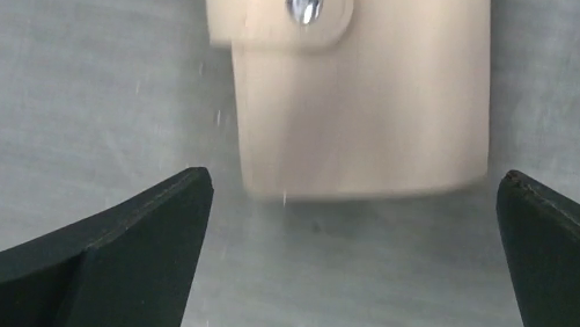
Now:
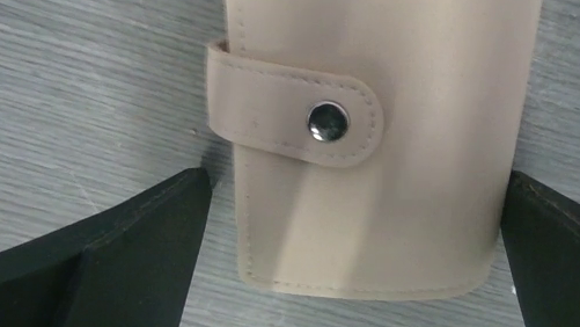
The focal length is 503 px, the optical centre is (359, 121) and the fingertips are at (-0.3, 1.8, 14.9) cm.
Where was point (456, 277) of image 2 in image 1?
[456, 176]
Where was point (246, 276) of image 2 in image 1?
[252, 189]
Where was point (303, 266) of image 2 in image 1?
[301, 169]
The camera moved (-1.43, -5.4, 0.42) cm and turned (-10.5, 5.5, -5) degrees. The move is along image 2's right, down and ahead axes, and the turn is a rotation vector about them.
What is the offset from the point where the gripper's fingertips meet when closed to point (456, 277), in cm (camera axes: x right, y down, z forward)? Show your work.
Same point in image 1: (456, 176)
Lens distortion: small
Corrected for the turn = (456, 176) rotated by (10.5, -5.5, 5) degrees = (405, 89)
Parallax in y = 89 - 277 = -188 px
Pixels from centre = 89 - 121 = -32 px
Depth = (focal length · move down - pixels from centre · move ahead) / parallax = (503 · (-5.4) - (-32) · 0.42) / (-188) = (-2716.2 - (-13.44)) / (-188) = -2702.76 / (-188) = 14.4 cm
Right of the camera = (x - centre x) · depth / focal length = (456 - 359) · 14.4 / 503 = 2.8 cm
Down from the camera = (y - centre y) · depth / focal length = (277 - 121) · 14.4 / 503 = 4.5 cm
From the fingertips = (right, down, depth) - fingertips = (2.8, 4.5, 14.4) - (-0.3, 1.8, 14.9) = (3.1, 2.7, -0.5) cm
If I closed now, would that point be between the fingertips? maybe
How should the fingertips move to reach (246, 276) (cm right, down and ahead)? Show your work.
Same point in image 1: (252, 189)
Lens distortion: small
Corrected for the turn = (252, 189) rotated by (10.5, -5.5, 5) degrees = (199, 85)
Parallax in y = 85 - 276 = -191 px
Pixels from centre = 85 - 121 = -36 px
Depth = (focal length · move down - pixels from centre · move ahead) / parallax = (503 · (-5.4) - (-36) · 0.42) / (-191) = (-2716.2 - (-15.12)) / (-191) = -2701.08 / (-191) = 14.1 cm
Right of the camera = (x - centre x) · depth / focal length = (246 - 359) · 14.1 / 503 = -3.2 cm
Down from the camera = (y - centre y) · depth / focal length = (276 - 121) · 14.1 / 503 = 4.3 cm
From the fingertips = (right, down, depth) - fingertips = (-3.2, 4.3, 14.1) - (-0.3, 1.8, 14.9) = (-2.9, 2.5, -0.8) cm
If I closed now, would that point be between the fingertips? maybe
